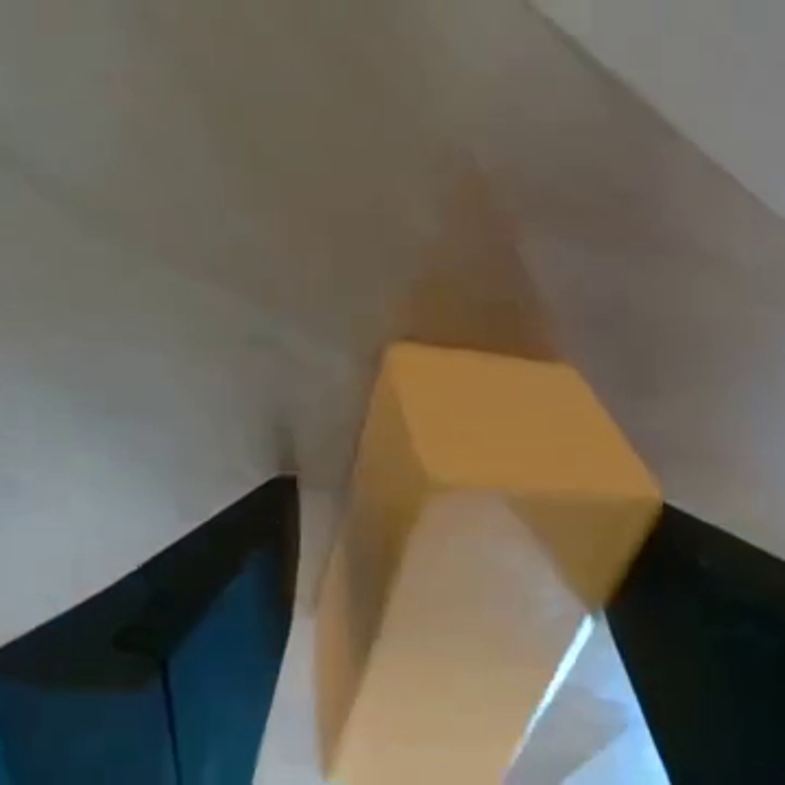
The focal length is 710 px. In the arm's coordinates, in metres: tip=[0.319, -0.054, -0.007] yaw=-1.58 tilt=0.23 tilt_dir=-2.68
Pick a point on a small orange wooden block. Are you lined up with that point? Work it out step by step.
Small orange wooden block: at (482, 524)
Spot straight below the gripper: (448, 510)
Offset right in the image: about -0.001 m
Offset up in the image: about 0.019 m
Image right, in the arm's axes = (cos(yaw), sin(yaw)) = (cos(-1.58), sin(-1.58)) = (-0.009, -1.000)
Image up, in the arm's axes = (-sin(yaw), cos(yaw)) = (1.000, -0.009)
Move = offset right * image right + offset up * image up = -0.001 * (-0.009, -1.000) + 0.019 * (1.000, -0.009) = (0.019, 0.001) m
Goal = tip + move = (0.319, -0.054) + (0.019, 0.001) = (0.338, -0.053) m
Distance to move = sqrt(0.019^2 + 0.001^2) = 0.019 m
Lined up (within 0.02 m)? 0.019 < 0.02, so yes
